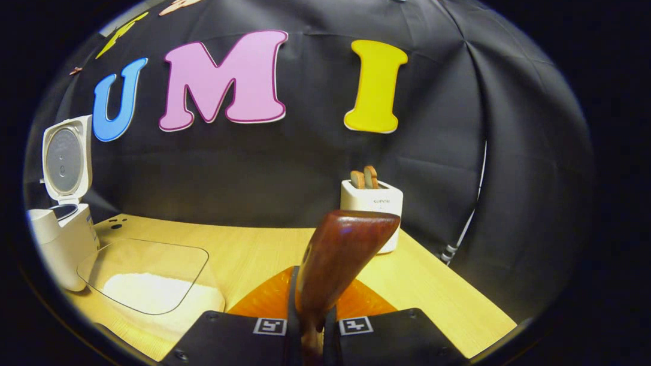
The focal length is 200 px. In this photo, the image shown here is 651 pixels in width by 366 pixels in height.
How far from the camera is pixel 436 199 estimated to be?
1.772 feet

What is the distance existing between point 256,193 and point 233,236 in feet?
0.526

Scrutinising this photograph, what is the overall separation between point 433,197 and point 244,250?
572mm

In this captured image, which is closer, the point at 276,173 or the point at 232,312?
the point at 232,312

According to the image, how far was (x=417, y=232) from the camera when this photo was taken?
1.914 feet

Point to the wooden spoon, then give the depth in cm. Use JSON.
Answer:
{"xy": [339, 251], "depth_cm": 6.7}

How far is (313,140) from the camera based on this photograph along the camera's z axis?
0.480 m

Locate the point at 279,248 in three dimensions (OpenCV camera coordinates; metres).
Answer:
(-0.114, 0.188, 0.454)

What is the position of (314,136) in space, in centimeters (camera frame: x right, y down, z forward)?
(-2.6, -13.4, 47.5)

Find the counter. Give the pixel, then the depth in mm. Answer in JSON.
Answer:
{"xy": [256, 251], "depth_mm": 423}

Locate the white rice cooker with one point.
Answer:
(61, 236)

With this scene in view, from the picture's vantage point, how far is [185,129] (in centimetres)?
39.6

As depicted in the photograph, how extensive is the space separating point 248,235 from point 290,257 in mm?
181

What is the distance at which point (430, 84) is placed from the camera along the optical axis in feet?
1.434

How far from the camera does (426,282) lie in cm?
29.3

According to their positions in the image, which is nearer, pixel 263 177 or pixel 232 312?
pixel 232 312

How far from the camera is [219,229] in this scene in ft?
1.746

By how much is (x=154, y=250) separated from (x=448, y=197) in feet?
2.540

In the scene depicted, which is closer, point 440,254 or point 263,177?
point 263,177

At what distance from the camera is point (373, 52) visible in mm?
386
